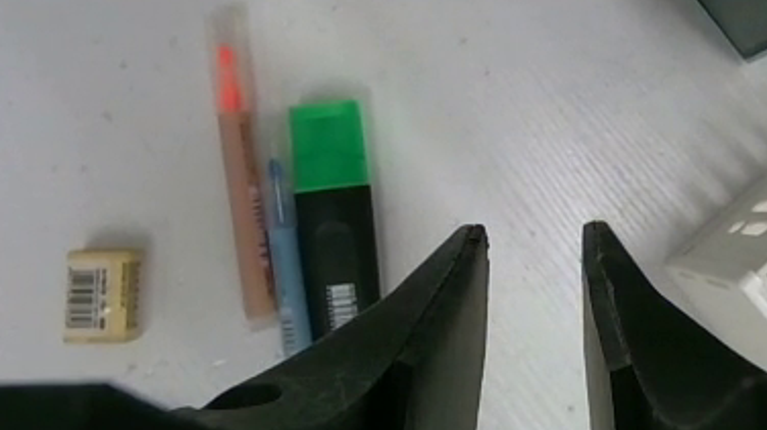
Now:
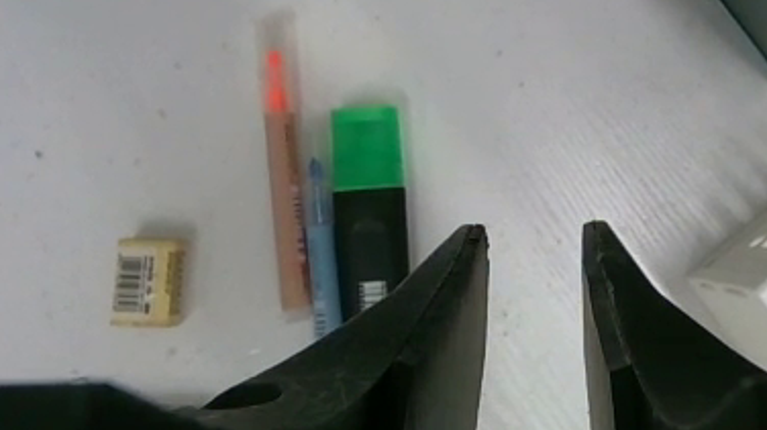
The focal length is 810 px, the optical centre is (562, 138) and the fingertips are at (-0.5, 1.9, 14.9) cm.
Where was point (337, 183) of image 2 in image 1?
[298, 184]
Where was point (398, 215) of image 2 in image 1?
[364, 214]
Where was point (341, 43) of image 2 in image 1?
[297, 36]
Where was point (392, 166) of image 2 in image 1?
[355, 163]
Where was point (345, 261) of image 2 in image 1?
[311, 265]
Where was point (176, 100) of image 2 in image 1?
[123, 102]
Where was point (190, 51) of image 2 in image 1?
[136, 50]
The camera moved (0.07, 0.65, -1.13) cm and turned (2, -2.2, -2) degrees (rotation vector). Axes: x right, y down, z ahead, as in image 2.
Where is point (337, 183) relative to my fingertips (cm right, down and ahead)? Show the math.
Match in image 1: (298, 184)
Lens distortion: small
With the camera's turn undone = (298, 184) rotated by (-2, 2.2, 2) degrees = (329, 203)
Parallax in y = 203 - 183 = 20 px
Pixels from centre = 203 - 138 = 65 px
Depth = (focal length · move down - pixels from centre · move ahead) / parallax = (810 · 0.65 - 65 · (-1.13)) / 20 = (526.5 - (-73.45)) / 20 = 599.95 / 20 = 30.0 cm
Right of the camera = (x - centre x) · depth / focal length = (337 - 562) · 30.0 / 810 = -8.3 cm
Down from the camera = (y - centre y) · depth / focal length = (183 - 138) · 30.0 / 810 = 1.7 cm
Offset = (right, down, depth) - fingertips = (-8.3, 1.7, 30.0) - (-0.5, 1.9, 14.9) = (-7.8, -0.2, 15.1) cm
Is that point where the fingertips would close? no
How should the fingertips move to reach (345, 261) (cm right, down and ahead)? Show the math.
Match in image 1: (311, 265)
Lens distortion: small
With the camera's turn undone = (311, 265) rotated by (-2, 2.2, 2) degrees = (339, 284)
Parallax in y = 284 - 261 = 23 px
Pixels from centre = 284 - 138 = 146 px
Depth = (focal length · move down - pixels from centre · move ahead) / parallax = (810 · 0.65 - 146 · (-1.13)) / 23 = (526.5 - (-164.98)) / 23 = 691.48 / 23 = 30.1 cm
Right of the camera = (x - centre x) · depth / focal length = (345 - 562) · 30.1 / 810 = -8.1 cm
Down from the camera = (y - centre y) · depth / focal length = (261 - 138) · 30.1 / 810 = 4.6 cm
Offset = (right, down, depth) - fingertips = (-8.1, 4.6, 30.1) - (-0.5, 1.9, 14.9) = (-7.6, 2.7, 15.2) cm
Is that point where the fingertips would close? no
